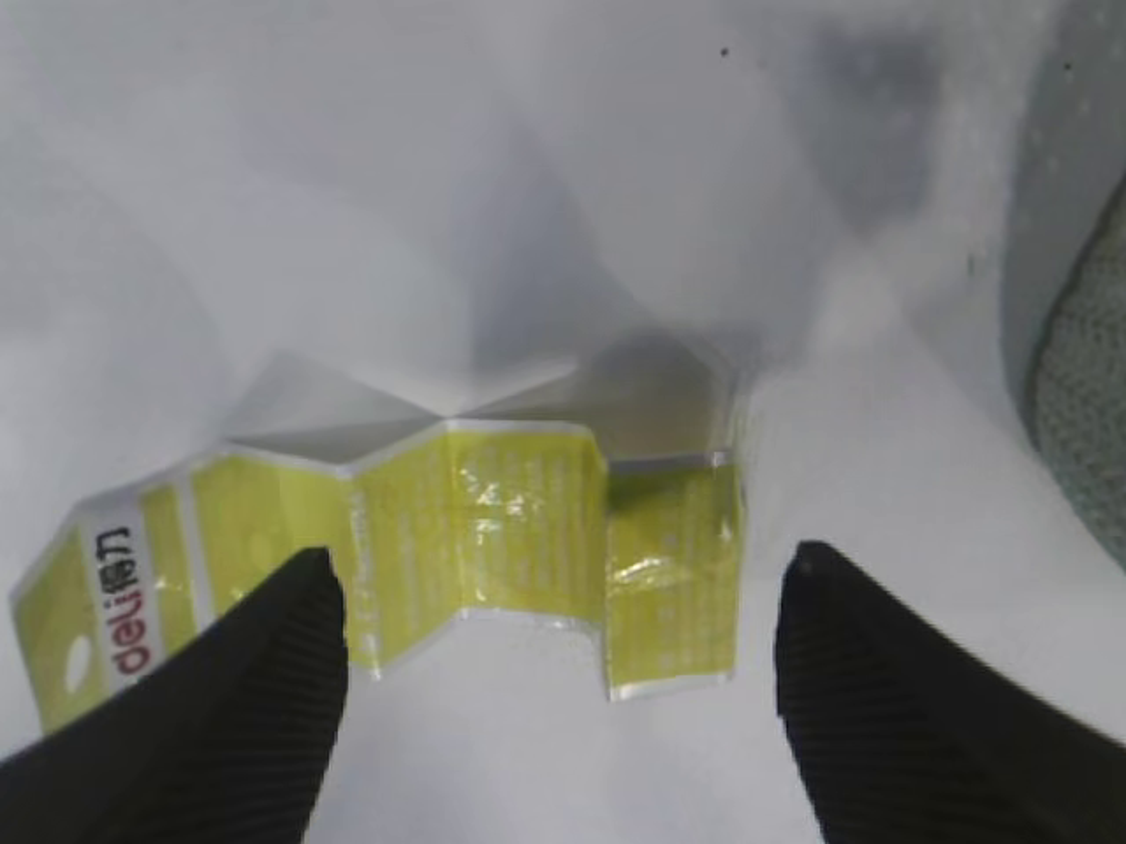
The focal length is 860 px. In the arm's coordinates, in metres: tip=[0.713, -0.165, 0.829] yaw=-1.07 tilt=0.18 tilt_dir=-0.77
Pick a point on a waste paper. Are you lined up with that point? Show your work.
Waste paper: pixel (458, 521)
Spot straight below the gripper: (528, 480)
Offset right in the picture ≈ -0.012 m
Offset up in the picture ≈ -0.009 m
Picture right, in the arm's axes = (cos(yaw), sin(yaw)) = (cos(-1.07), sin(-1.07)) = (0.480, -0.877)
Picture up, in the arm's axes = (-sin(yaw), cos(yaw)) = (0.877, 0.480)
Move = offset right × picture right + offset up × picture up = -0.012 × (0.480, -0.877) + (-0.009) × (0.877, 0.480) = (-0.014, 0.006) m
Goal = tip + move = (0.713, -0.165) + (-0.014, 0.006) = (0.699, -0.159) m
Length of the move = √((-0.014)² + 0.006²) = 0.015 m
Lined up (within 0.02 m)? 0.015 < 0.02, so yes
